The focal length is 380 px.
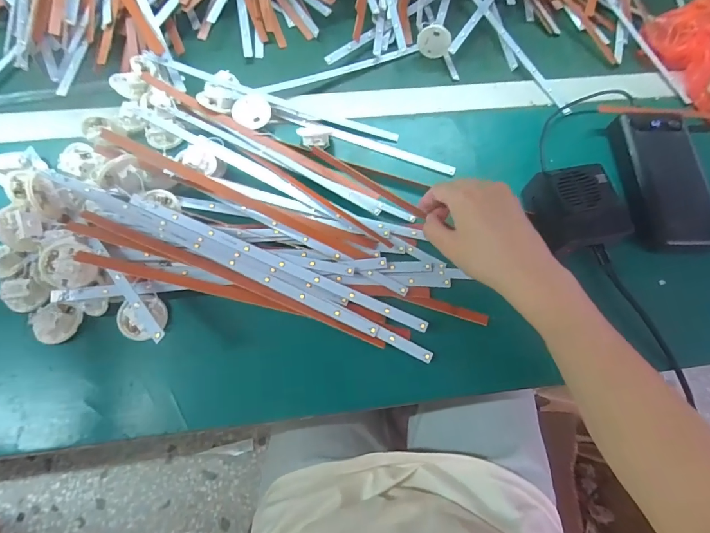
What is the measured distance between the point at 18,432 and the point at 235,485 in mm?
739

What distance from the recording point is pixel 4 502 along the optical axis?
87.9 cm

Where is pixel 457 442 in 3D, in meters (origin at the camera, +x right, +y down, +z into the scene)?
(0.122, 0.210, 0.452)

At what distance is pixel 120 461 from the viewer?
3.091 feet

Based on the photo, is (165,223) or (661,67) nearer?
(165,223)

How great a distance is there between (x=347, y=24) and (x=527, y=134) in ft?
0.813

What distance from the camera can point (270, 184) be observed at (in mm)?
367

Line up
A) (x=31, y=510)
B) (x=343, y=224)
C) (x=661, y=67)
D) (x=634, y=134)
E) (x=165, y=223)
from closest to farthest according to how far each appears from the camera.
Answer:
(x=165, y=223) < (x=343, y=224) < (x=634, y=134) < (x=661, y=67) < (x=31, y=510)

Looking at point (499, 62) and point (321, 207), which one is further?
point (499, 62)

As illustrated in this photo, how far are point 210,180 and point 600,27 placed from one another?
51.0 cm

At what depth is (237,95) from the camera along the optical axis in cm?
39.8

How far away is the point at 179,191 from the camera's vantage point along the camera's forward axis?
14.69 inches

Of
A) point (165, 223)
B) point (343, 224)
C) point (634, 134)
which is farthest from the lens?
point (634, 134)

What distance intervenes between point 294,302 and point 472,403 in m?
0.269

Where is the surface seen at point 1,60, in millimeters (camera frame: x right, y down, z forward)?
(-375, -218, 402)

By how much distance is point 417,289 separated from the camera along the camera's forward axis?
34.7cm

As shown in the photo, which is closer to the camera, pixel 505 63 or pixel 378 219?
pixel 378 219

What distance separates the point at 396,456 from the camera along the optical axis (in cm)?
41.9

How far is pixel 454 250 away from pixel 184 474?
96.6 centimetres

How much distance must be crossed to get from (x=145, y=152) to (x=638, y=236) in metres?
0.474

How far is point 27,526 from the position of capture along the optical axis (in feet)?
2.831

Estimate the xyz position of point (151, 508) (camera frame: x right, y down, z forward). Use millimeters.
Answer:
(-482, 573, 896)

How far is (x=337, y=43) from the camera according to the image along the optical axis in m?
0.451
